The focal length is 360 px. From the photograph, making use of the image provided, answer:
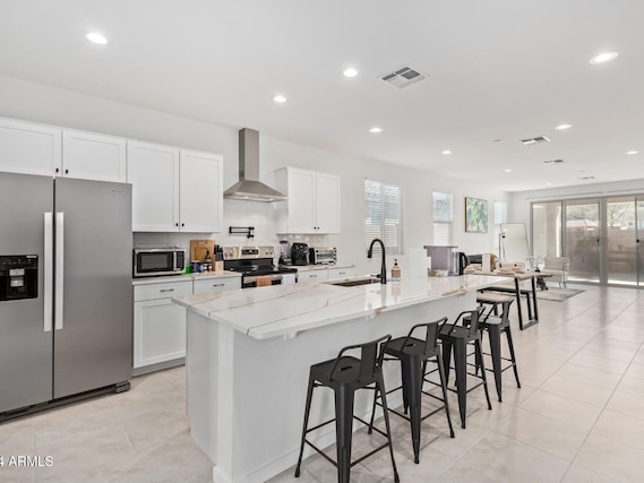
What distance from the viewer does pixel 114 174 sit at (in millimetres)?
3594

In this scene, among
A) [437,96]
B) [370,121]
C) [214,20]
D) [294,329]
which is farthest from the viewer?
[370,121]

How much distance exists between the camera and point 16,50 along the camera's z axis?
2.87 m

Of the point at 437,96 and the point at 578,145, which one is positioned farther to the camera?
the point at 578,145

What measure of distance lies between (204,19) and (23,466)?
9.73ft

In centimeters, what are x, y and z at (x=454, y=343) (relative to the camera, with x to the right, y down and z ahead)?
(94, 72, 251)

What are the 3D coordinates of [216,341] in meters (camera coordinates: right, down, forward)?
(-0.58, 0.55, 2.02)

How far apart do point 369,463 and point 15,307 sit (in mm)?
2727

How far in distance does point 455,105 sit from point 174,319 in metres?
3.70

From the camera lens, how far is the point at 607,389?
3.01 metres

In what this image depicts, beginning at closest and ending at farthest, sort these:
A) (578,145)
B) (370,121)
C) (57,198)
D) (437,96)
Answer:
(57,198) → (437,96) → (370,121) → (578,145)

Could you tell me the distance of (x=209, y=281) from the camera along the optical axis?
12.8 ft

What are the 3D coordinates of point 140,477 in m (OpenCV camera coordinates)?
(-1.01, 1.32, 2.04)

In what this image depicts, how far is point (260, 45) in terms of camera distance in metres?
2.70

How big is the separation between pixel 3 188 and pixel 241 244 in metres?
2.51

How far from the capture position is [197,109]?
403 centimetres

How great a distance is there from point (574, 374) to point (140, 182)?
467cm

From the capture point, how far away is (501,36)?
250cm

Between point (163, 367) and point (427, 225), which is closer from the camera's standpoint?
point (163, 367)

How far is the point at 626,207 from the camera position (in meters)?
8.89

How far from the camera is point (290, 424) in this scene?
2124 mm

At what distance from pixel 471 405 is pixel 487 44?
2.74m

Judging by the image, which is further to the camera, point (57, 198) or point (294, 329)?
point (57, 198)
